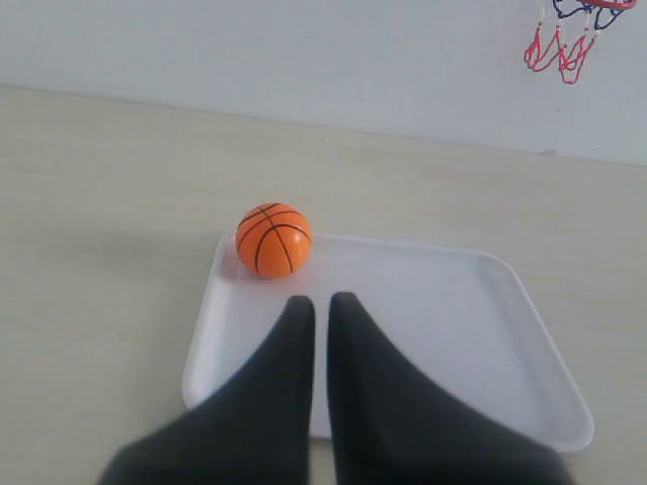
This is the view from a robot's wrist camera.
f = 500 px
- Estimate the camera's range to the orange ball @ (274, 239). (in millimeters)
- around 369mm
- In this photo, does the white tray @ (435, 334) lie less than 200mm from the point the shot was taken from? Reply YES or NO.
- NO
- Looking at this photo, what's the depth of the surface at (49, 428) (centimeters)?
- around 27.7cm
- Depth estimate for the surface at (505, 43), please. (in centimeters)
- around 61.7cm
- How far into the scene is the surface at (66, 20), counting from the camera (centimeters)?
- around 60.8cm
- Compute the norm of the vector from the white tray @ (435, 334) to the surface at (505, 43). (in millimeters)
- around 412mm
